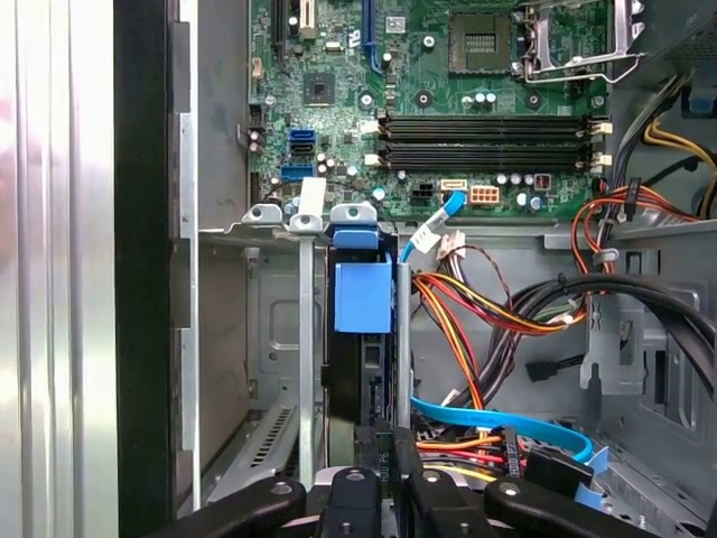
[request] Depth to the spot at pixel (617, 72), please. (in mm)
[reply] 288
[request] how far between the spot at pixel (617, 72) and the spot at pixel (406, 315)
(in mm)
[reply] 240
[request] Estimate how far from the lens the spot at pixel (236, 436) is. (in mm)
[reply] 270
[request] Figure out the depth difference between the spot at pixel (700, 509) and the closer spot at pixel (406, 315)
(in mm)
[reply] 35
[request] Depth to the spot at pixel (282, 135), please. (in mm)
[reply] 307
